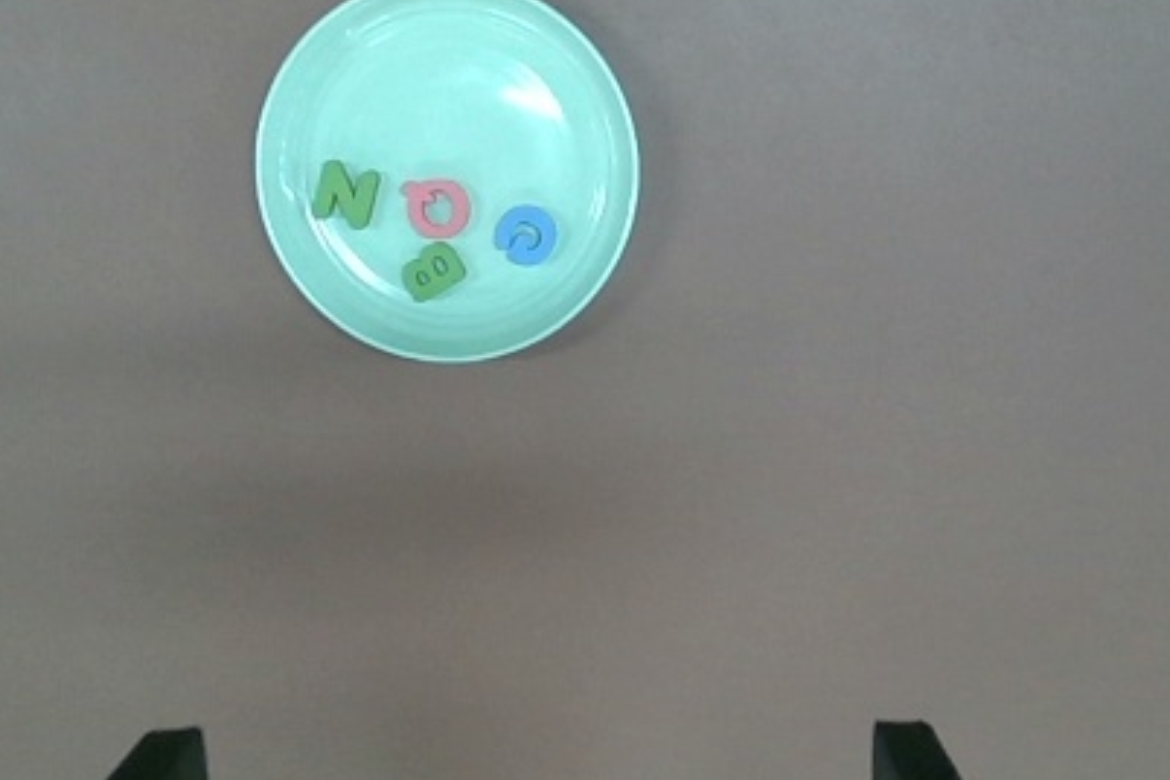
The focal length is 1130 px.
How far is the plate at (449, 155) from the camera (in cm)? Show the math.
Physical span ~ 19.8 cm
Opposite edges: (257, 168), (638, 168)
Span in pixels = 638 - 257 = 381 px
Distance from the camera = focal length * physical span / span in pixels = 1130 * 19.8 / 381 = 58.7 cm
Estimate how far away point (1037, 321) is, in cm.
61.2
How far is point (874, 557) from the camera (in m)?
0.636
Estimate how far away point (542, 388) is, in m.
0.625
